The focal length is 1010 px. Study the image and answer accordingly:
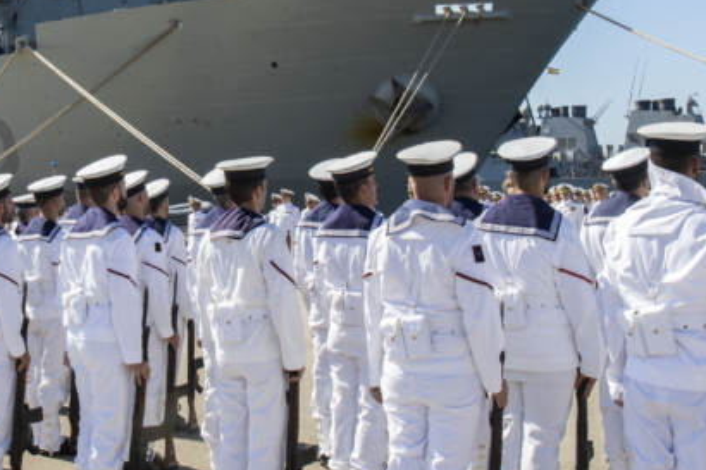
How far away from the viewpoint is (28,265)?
5463 millimetres

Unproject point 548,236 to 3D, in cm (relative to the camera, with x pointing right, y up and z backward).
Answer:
(73, 0, -400)

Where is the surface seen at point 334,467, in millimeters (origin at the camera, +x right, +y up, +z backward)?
(-95, -1027, -4693)

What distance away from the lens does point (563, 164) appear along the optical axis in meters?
26.0

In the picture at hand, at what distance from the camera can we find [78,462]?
4393 millimetres

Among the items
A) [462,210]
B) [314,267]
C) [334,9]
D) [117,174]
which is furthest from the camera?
[334,9]

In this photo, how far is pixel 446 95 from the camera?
12615mm

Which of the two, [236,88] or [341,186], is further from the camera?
[236,88]

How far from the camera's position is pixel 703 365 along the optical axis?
128 inches

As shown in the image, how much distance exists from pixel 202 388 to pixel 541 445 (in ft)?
13.2

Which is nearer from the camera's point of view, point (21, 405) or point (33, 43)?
point (21, 405)

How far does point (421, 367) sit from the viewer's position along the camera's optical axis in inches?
139

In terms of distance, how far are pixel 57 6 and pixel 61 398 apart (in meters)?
11.4

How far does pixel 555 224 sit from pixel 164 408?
2835mm

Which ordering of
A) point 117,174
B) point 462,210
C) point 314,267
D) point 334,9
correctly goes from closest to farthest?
point 462,210 → point 117,174 → point 314,267 → point 334,9

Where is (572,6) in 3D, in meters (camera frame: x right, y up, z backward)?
(2.59, 2.74, -12.22)

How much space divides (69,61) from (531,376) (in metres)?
10.5

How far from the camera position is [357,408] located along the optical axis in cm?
477

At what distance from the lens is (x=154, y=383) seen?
19.5 feet

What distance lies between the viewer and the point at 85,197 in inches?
177

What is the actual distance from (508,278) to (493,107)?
352 inches

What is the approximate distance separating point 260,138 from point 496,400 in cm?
961

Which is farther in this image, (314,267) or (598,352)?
(314,267)
